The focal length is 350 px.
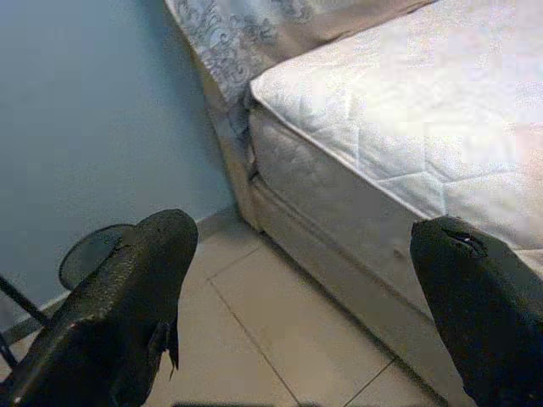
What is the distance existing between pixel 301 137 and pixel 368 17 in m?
0.538

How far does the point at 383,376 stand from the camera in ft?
2.744

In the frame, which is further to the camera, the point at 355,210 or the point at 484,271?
the point at 355,210

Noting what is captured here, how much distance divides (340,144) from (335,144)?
0.013m

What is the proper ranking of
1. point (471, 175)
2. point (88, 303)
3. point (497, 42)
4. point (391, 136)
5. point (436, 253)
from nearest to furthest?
point (88, 303) → point (436, 253) → point (471, 175) → point (391, 136) → point (497, 42)

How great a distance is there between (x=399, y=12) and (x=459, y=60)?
44.1cm

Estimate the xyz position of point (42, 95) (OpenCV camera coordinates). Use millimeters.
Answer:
(-551, -263, 822)

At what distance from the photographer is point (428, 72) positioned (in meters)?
0.717

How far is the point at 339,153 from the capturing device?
2.182 ft

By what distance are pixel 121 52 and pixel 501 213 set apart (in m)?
0.877

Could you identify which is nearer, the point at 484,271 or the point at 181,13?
the point at 484,271

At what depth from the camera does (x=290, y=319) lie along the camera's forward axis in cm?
95.9

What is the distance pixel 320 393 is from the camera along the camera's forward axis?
0.827 meters

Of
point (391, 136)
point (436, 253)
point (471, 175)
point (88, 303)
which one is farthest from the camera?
point (391, 136)

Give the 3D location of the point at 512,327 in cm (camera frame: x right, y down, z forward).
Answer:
(4.3, 2.2, 6.3)

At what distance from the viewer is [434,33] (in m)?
0.875

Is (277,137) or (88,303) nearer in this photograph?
(88,303)

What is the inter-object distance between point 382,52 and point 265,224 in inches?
23.53

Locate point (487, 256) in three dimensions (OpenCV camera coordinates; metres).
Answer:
(0.045, 0.011, 0.074)

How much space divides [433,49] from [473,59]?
0.104 meters

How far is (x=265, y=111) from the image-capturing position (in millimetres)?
842

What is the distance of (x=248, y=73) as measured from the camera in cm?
86.3

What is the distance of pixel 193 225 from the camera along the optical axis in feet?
0.321
